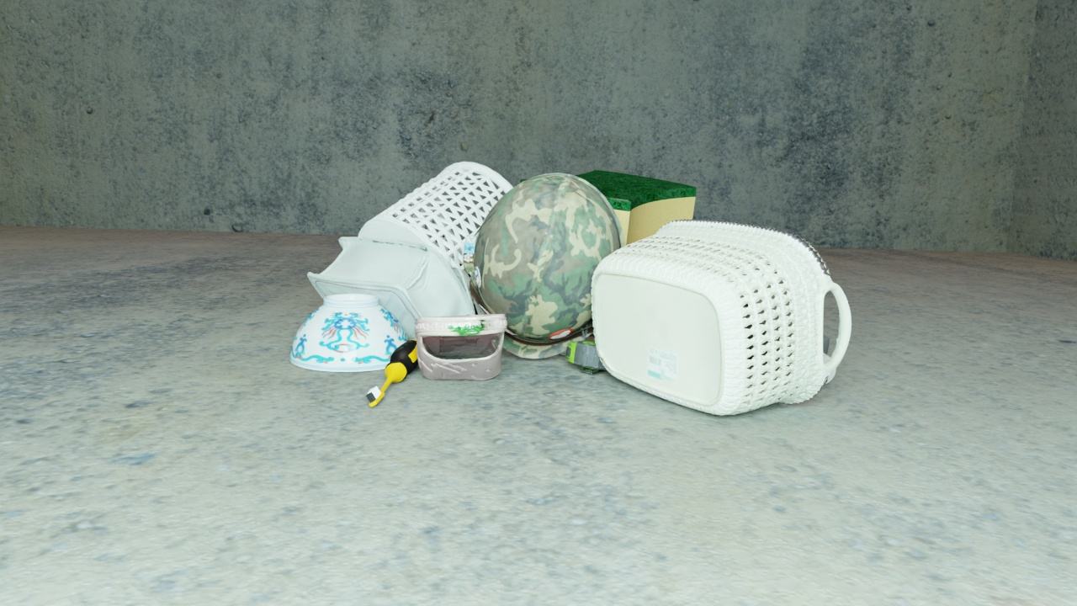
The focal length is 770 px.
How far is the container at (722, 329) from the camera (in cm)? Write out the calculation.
Opposite edges: (591, 316), (851, 316)
Real size across the line of sight: about 26.8 cm
Size in pixels = 851 - 591 = 260 px
Distance = focal length * real size / size in pixels = 770 * 26.8 / 260 = 79.4 cm
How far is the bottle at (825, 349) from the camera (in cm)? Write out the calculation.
Opposite edges: (750, 343), (830, 380)
Real size across the line of sight: about 10.7 cm
Size in pixels = sqrt((830 - 750)^2 + (380 - 343)^2) = 88 px
Distance = focal length * real size / size in pixels = 770 * 10.7 / 88 = 93.6 cm
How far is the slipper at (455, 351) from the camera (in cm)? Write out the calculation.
Opposite edges: (416, 347), (502, 347)
Real size across the line of sight: about 9.6 cm
Size in pixels = 502 - 416 = 86 px
Distance = focal length * real size / size in pixels = 770 * 9.6 / 86 = 86.0 cm
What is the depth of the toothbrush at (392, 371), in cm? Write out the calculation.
Opposite edges: (366, 396), (415, 348)
Real size across the line of sight: about 7.4 cm
Size in pixels = sqrt((415 - 366)^2 + (396 - 348)^2) = 69 px
Distance = focal length * real size / size in pixels = 770 * 7.4 / 69 = 82.6 cm
